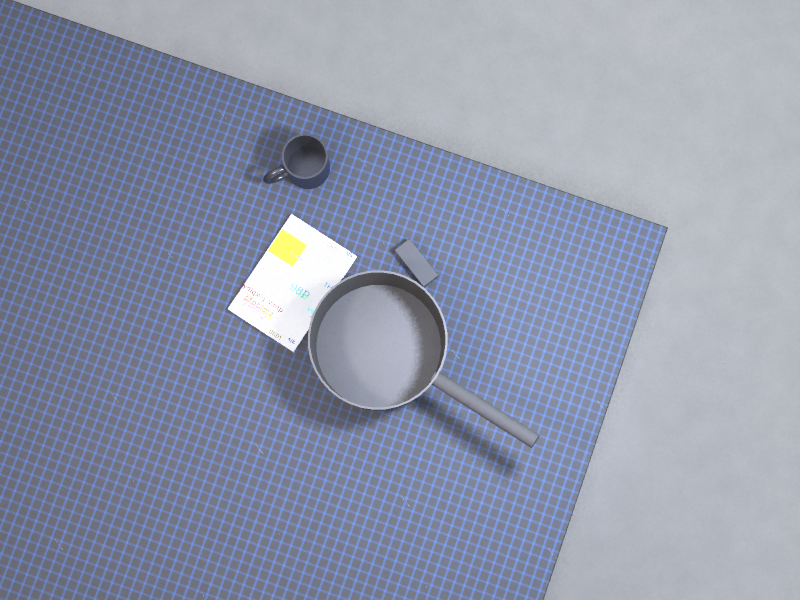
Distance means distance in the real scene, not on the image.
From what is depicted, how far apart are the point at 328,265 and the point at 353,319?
9.0cm

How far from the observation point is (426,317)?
80.89 inches

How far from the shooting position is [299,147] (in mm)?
2078

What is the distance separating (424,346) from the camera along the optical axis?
6.723ft

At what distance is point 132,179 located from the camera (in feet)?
6.836

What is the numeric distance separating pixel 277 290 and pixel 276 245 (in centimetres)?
6.9

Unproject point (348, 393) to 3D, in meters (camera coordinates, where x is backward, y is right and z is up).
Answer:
(-2.040, -0.077, -0.140)

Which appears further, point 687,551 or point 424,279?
point 687,551

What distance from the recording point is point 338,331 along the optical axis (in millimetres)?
2052

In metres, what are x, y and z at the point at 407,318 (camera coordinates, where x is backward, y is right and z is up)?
(-2.054, 0.011, -0.028)

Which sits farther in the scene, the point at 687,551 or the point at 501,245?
the point at 687,551

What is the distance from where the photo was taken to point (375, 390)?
6.696ft

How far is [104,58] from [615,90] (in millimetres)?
1181

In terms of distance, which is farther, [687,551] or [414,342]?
[687,551]

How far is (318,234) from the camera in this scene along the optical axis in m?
2.064

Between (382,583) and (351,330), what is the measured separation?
0.379 m

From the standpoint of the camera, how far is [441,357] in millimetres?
1996
